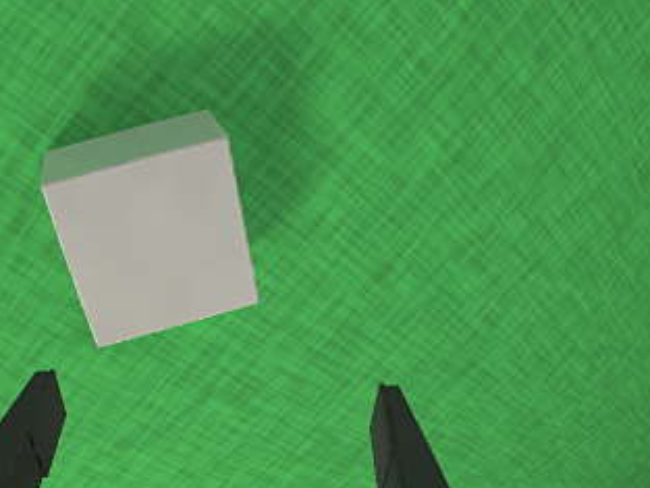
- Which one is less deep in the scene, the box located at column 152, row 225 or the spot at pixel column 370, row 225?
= box located at column 152, row 225
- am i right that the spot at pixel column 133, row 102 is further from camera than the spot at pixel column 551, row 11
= no
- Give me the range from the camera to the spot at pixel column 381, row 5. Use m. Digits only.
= 0.249
